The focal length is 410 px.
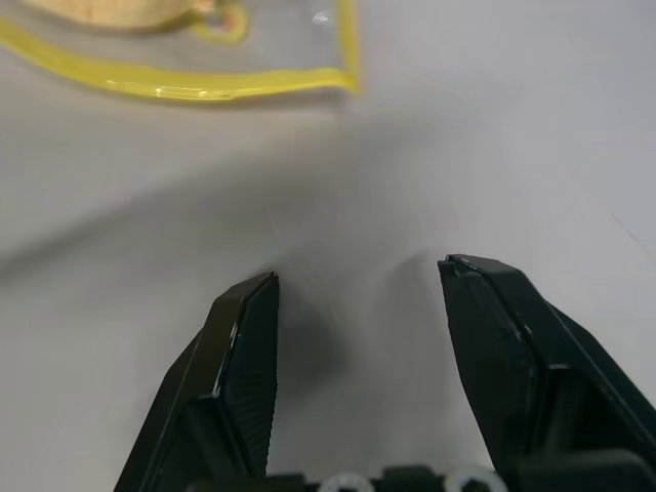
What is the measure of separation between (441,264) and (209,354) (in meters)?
0.06

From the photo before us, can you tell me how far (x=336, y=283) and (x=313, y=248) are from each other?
0.01 m

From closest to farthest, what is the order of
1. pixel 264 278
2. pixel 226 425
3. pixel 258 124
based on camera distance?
pixel 226 425 → pixel 264 278 → pixel 258 124

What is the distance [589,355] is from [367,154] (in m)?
0.08

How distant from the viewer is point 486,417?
0.242ft

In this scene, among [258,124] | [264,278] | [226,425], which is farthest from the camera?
[258,124]

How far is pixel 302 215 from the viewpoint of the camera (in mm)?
116

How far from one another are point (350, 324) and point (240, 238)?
0.124 feet

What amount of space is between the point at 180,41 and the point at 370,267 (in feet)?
0.29

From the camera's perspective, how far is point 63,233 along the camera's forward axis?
9.8 centimetres

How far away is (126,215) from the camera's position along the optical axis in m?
0.10

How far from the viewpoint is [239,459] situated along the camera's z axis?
0.07 m

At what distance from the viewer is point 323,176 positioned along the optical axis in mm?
121

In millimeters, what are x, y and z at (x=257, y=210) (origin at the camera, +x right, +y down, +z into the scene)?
(-19, -10, 114)

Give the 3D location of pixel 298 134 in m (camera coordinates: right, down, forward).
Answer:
(-0.008, -0.034, 0.124)

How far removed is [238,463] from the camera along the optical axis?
6.5cm

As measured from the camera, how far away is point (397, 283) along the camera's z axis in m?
0.11

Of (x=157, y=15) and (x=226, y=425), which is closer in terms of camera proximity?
(x=226, y=425)

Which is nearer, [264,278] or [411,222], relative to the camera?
[264,278]

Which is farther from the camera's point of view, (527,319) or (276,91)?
(276,91)

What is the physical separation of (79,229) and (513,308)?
9.9cm

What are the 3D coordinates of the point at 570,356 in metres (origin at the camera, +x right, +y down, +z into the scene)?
(0.037, 0.017, 0.061)

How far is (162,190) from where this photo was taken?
0.353ft
